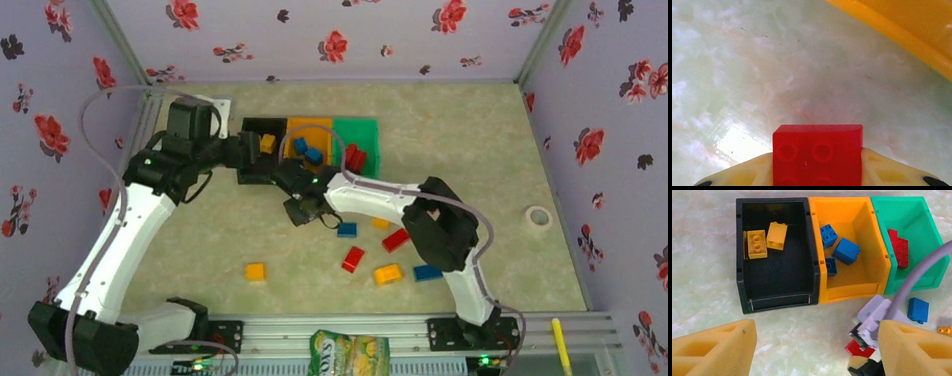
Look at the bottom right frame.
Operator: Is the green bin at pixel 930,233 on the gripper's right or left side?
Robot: The green bin at pixel 930,233? right.
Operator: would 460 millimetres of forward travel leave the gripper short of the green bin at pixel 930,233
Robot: Nope.
